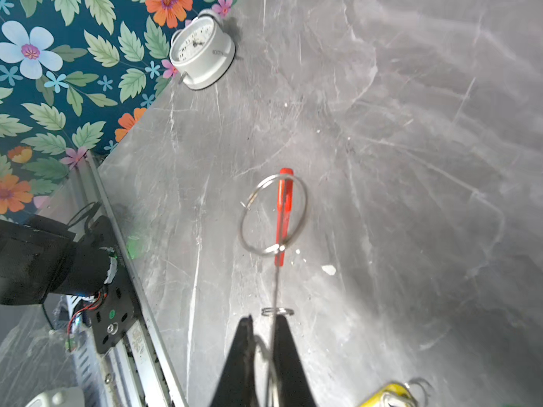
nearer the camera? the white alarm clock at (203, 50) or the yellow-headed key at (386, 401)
The yellow-headed key
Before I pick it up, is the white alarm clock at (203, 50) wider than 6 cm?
Yes
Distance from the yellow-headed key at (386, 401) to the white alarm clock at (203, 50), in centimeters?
Roughly 46.6 cm
